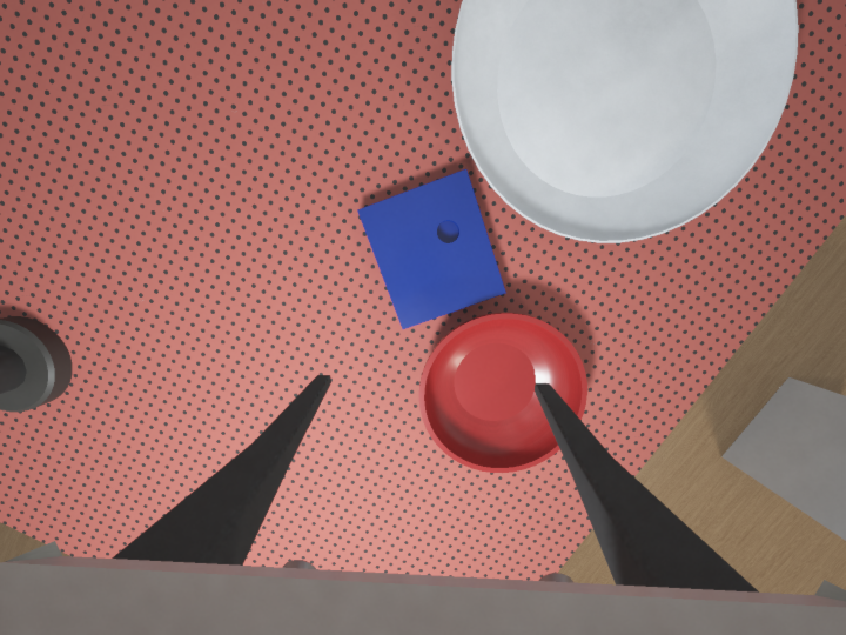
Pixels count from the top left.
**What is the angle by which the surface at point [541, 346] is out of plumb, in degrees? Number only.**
56

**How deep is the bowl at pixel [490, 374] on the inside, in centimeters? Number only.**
3.5

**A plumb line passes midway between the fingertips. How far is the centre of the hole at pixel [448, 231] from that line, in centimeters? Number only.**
6.8

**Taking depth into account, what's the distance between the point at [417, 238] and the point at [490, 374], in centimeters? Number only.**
14.9

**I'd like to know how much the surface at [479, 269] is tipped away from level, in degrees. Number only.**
0

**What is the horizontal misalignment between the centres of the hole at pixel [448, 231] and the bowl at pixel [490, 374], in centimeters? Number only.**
15.2

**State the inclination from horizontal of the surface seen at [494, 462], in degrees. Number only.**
78

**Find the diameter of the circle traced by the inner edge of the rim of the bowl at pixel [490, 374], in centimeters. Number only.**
14.1

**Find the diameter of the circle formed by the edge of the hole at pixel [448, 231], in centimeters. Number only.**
2.0

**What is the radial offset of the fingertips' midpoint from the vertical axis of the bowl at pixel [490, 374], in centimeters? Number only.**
10.5

